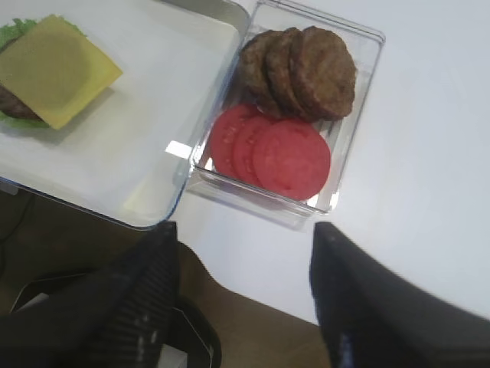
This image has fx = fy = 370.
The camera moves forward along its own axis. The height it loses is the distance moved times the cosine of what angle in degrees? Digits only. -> 14
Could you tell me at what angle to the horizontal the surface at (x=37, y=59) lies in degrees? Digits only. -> 3
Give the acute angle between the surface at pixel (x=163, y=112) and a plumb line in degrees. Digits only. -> 90
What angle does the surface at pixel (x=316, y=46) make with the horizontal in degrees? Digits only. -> 39
